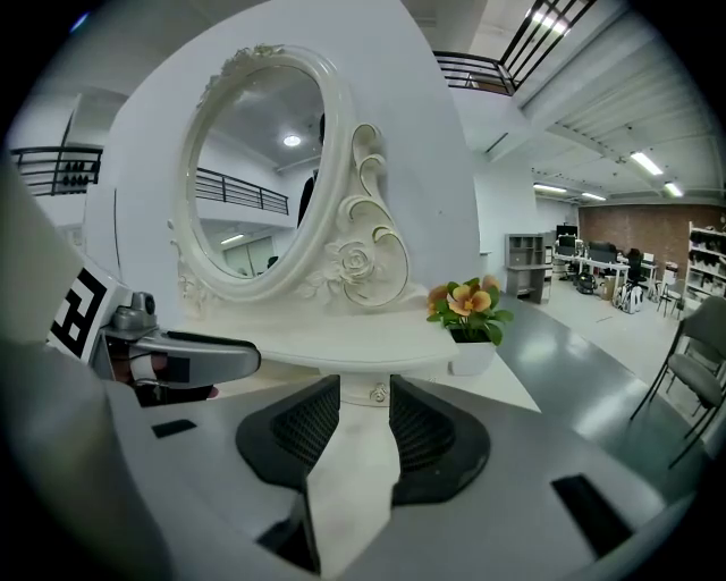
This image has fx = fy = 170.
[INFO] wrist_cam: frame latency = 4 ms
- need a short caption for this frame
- A gripper faces a white vanity with an ornate oval mirror and a small potted plant.
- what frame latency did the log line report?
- The log reports a frame latency of 4 ms.
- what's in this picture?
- A fisheye view past a gripper's black fingers shows a cream-white dressing table with a carved oval mirror and a potted plant, with an open office area with desks and shelves off to the right.
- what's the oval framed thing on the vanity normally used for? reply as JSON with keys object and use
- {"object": "mirror", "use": "looking at your reflection, e.g. while grooming or doing makeup"}
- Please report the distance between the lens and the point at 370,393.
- 19.5 cm
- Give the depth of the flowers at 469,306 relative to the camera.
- 21.0 cm
